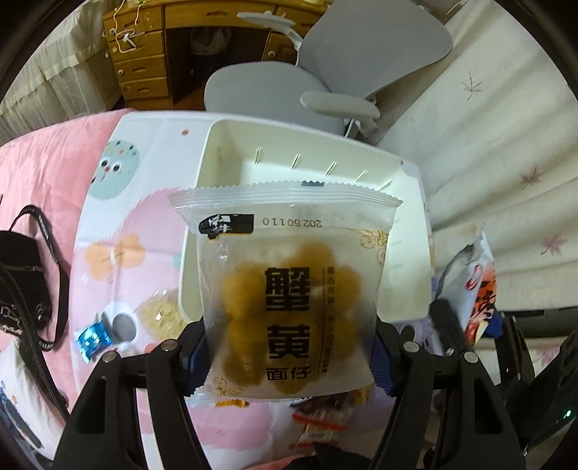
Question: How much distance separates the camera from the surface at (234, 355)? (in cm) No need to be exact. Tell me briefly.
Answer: Estimated at 8 cm.

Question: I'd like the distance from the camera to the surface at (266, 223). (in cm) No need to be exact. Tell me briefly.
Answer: Close to 8 cm.

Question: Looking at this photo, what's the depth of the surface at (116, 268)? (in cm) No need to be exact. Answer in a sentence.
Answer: That's 24 cm.

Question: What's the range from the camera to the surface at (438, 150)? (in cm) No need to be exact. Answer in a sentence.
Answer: It's roughly 41 cm from the lens.

